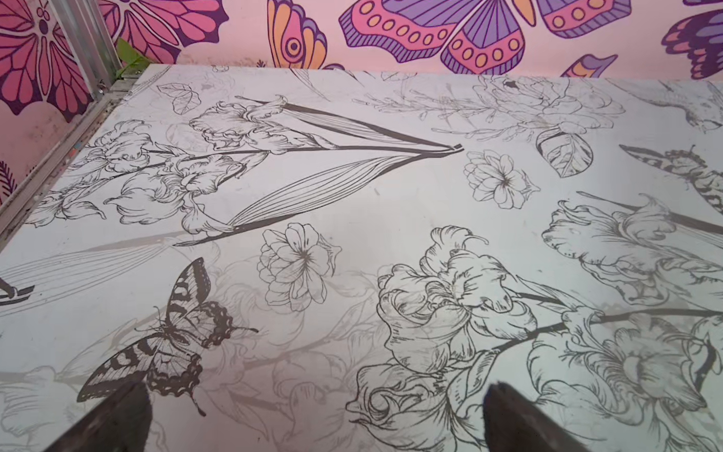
Q: How far back is the surface at x=211, y=134 relative to the surface at x=617, y=341, as seen by the camera? Tell me briefly.
A: Estimated 89 mm.
Q: Please compute the straight-line distance between the surface at x=110, y=372 and the surface at x=211, y=134. Tell me briefly.
A: Straight line: 202 mm.
Q: Please report how much more distance separates the camera from the surface at x=614, y=285 than from the surface at x=171, y=433. Tell me briefly.
A: Something like 80 mm.
Q: How far does the camera sit from the surface at x=110, y=372? Tell me briefly.
A: 172 mm from the camera.
Q: How much is the distance from the surface at x=171, y=433 to the surface at x=342, y=188? Tell me briefly.
A: About 183 mm.
Q: closer one? the surface at x=342, y=188 / the surface at x=394, y=139
Tell me briefly.
A: It's the surface at x=342, y=188.
